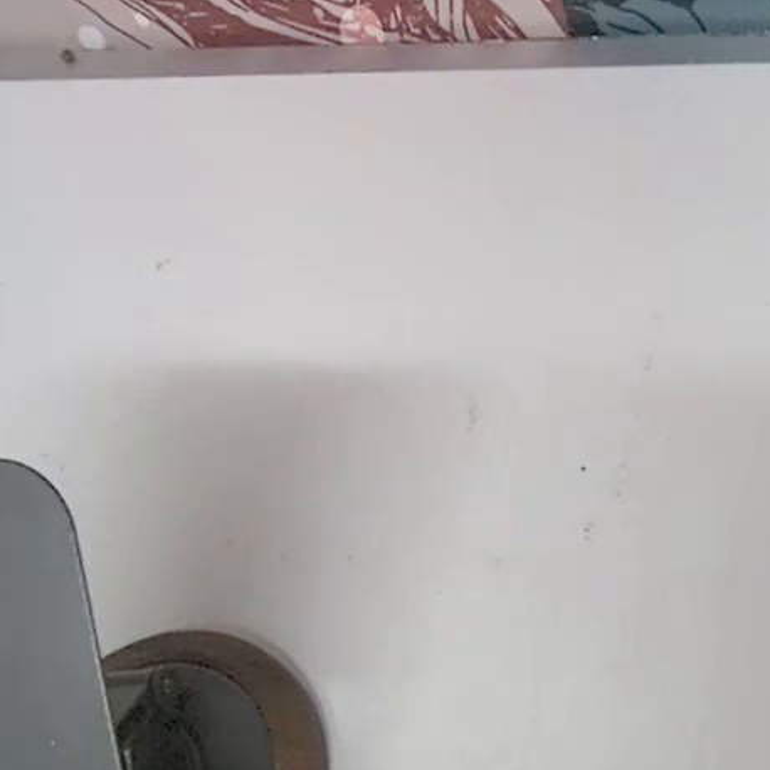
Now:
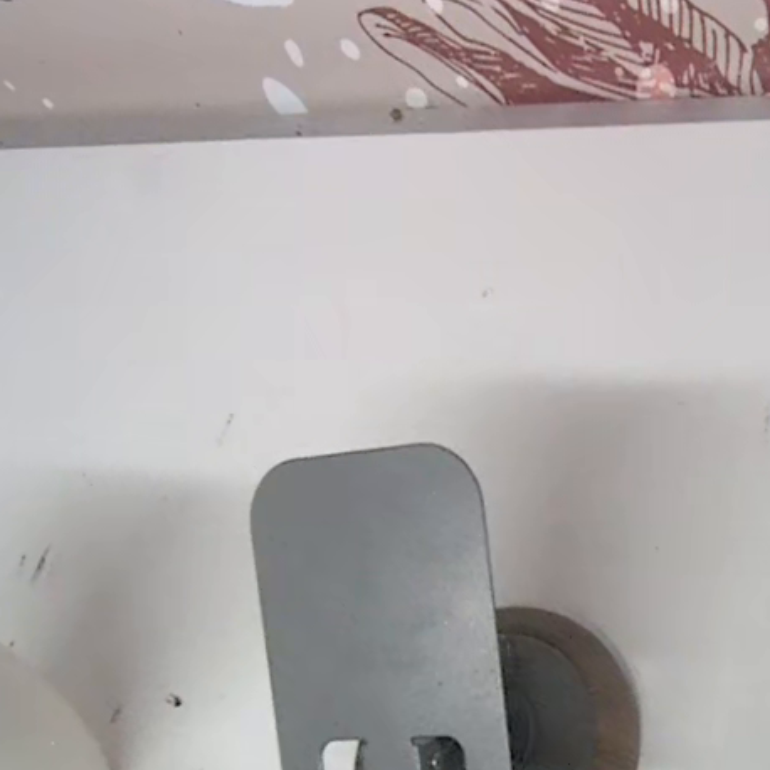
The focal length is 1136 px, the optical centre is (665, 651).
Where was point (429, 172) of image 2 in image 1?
[98, 125]
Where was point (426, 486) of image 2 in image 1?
[5, 511]
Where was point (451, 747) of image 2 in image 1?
out of view
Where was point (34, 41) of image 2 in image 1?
out of view
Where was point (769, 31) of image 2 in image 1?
out of view
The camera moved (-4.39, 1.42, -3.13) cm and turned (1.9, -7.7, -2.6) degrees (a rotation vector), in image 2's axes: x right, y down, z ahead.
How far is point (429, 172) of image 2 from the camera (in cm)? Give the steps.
Same point in image 1: (98, 125)
Lens distortion: small, but non-square pixels can throw off triangulation
Estimated depth ≈ 48.6 cm
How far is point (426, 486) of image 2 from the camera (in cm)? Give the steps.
Same point in image 1: (5, 511)
Lens distortion: small, but non-square pixels can throw off triangulation
Estimated depth ≈ 28.6 cm
